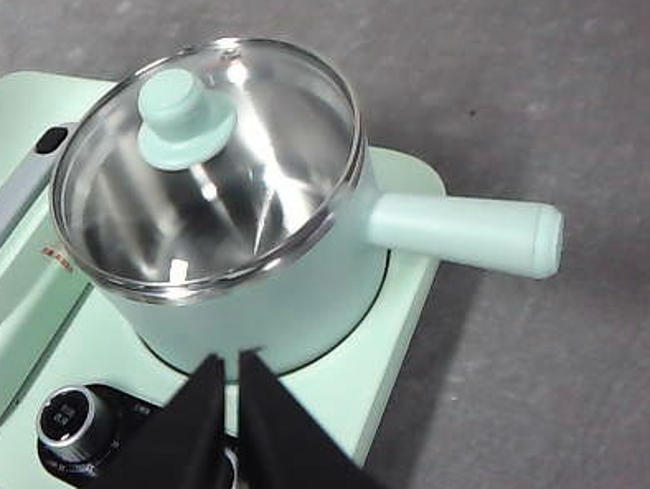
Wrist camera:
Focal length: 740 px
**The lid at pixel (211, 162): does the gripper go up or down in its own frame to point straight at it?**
Move the gripper down.

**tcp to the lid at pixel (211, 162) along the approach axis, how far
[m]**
0.22 m more.

